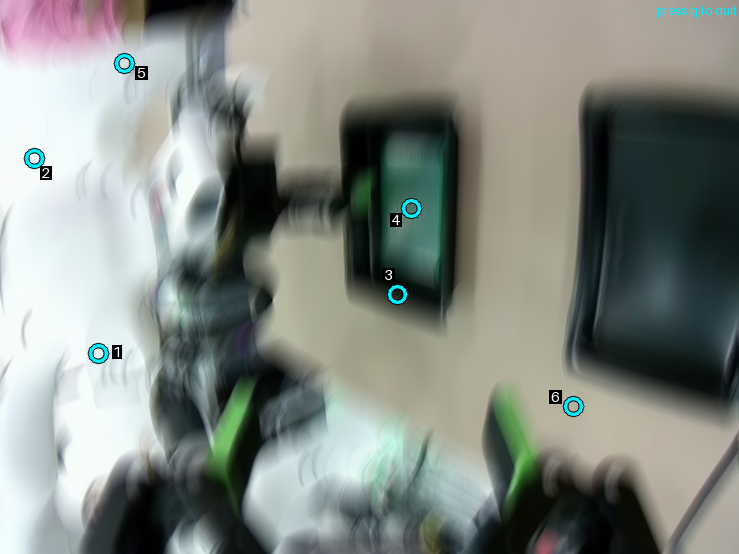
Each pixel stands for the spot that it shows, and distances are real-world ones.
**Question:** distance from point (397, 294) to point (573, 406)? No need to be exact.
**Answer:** I get 0.20 metres.

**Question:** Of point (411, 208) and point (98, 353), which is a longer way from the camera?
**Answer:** That would be point (411, 208).

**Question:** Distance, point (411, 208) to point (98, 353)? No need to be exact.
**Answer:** 0.31 metres or so.

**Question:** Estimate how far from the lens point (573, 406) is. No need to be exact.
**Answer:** Around 0.32 metres.

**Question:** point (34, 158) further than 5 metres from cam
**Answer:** no

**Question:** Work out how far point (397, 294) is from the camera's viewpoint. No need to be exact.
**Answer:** It's about 0.42 metres away.

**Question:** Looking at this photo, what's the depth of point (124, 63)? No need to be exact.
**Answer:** Close to 2.46 metres.

